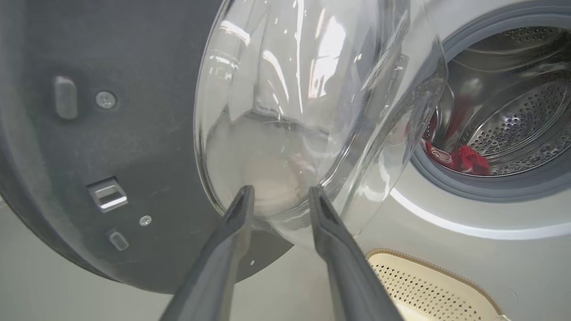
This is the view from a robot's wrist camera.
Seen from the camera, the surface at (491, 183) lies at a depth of 40 cm.
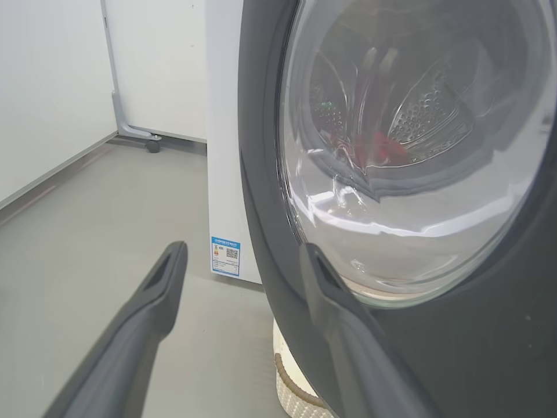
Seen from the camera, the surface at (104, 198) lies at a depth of 83 cm.
